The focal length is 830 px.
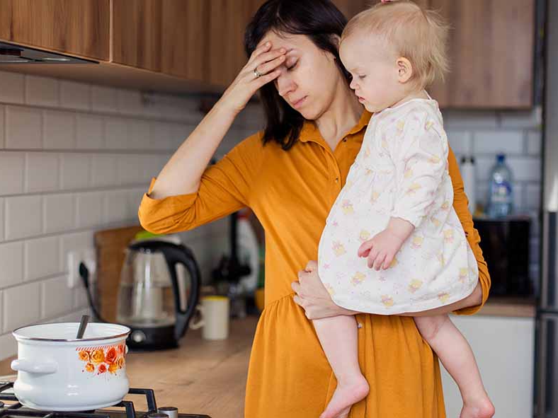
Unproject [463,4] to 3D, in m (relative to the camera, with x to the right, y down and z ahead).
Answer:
(0.64, -0.71, 2.86)

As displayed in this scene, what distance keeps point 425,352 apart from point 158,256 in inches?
37.6

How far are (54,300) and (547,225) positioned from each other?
1.49 m

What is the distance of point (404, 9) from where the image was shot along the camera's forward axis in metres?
1.38

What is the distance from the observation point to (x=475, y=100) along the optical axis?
287cm

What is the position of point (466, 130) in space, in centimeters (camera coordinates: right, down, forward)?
(74, -31, 326)

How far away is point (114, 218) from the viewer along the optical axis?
7.86 ft

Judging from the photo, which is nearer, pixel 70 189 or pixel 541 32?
pixel 70 189

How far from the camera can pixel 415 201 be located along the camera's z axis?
1.27 metres

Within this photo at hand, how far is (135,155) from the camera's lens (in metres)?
2.52

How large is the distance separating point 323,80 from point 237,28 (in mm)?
913

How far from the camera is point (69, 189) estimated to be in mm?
2126

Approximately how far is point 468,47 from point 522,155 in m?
0.59

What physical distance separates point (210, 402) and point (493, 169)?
6.05 feet

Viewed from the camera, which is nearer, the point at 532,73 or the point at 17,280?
the point at 17,280

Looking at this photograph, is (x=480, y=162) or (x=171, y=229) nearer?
(x=171, y=229)

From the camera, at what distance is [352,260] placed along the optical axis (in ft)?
4.49

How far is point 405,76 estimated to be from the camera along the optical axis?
4.49 feet

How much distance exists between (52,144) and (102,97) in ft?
0.95

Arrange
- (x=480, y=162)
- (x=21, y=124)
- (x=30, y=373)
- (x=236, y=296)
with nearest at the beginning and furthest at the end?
(x=30, y=373)
(x=21, y=124)
(x=236, y=296)
(x=480, y=162)

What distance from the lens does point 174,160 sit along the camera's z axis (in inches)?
59.7

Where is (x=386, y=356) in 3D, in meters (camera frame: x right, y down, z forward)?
(0.19, 0.26, 1.45)

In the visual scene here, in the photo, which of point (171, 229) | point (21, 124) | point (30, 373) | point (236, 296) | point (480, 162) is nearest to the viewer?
point (30, 373)
